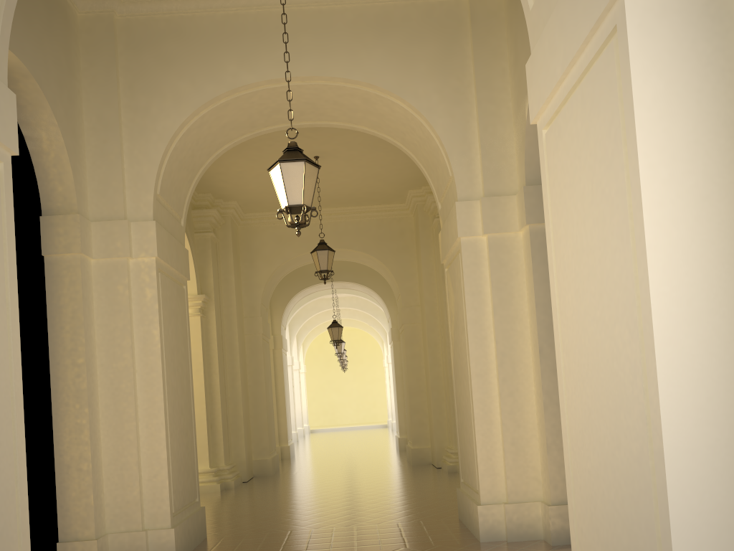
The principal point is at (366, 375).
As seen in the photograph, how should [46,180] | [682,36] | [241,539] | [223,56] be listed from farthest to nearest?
[241,539]
[223,56]
[46,180]
[682,36]

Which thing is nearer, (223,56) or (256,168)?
(223,56)

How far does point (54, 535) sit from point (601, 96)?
6.55 metres

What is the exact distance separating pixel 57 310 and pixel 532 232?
17.5 feet

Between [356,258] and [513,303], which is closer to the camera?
[513,303]

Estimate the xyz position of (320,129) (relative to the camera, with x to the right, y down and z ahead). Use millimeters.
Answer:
(-838, -4391, 11203)

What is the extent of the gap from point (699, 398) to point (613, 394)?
532 millimetres

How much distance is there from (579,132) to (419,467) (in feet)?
40.1

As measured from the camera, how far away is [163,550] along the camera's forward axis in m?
7.18

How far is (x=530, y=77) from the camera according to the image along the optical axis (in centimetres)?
431

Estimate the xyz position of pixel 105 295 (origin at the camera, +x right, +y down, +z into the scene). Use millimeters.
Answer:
(-3009, -918, 7228)

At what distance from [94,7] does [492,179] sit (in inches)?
198

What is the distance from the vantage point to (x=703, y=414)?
2876 mm

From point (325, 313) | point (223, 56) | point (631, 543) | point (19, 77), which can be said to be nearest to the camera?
point (631, 543)

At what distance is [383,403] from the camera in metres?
42.5

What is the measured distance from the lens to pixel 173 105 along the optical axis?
7430 mm

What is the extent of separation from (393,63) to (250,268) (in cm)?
907

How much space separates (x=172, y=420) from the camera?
299 inches

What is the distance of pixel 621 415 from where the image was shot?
3.30 metres

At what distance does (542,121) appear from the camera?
4228 millimetres

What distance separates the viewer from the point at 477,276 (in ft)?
24.4

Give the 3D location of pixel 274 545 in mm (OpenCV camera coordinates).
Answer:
(-1152, 2122, 7848)

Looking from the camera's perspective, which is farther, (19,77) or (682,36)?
(19,77)
